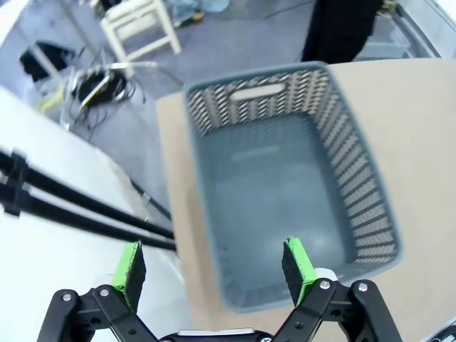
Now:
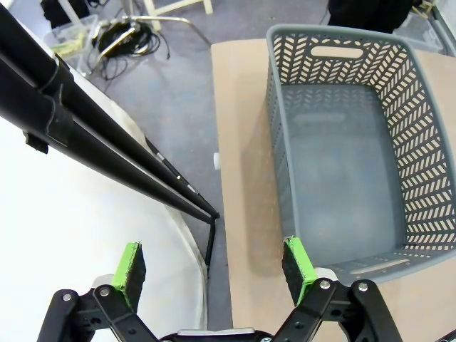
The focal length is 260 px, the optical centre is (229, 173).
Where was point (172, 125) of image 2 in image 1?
[155, 166]
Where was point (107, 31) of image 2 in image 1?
[85, 82]
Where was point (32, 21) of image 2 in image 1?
[13, 77]
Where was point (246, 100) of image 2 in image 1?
[189, 147]
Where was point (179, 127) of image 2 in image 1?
[161, 168]
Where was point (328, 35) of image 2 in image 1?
[243, 80]
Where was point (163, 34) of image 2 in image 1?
[137, 79]
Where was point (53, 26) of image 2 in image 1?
[35, 80]
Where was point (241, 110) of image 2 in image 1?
[184, 157]
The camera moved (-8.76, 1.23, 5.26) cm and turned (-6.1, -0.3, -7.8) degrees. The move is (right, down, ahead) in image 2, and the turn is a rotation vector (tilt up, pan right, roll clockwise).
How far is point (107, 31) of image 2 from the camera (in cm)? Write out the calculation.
Same point in image 1: (85, 82)
Lens distortion: too large to triangulate
Estimated depth ≈ 152.7 cm
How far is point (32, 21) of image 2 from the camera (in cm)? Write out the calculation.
Same point in image 1: (13, 77)
Lens distortion: too large to triangulate
Estimated depth ≈ 172.5 cm
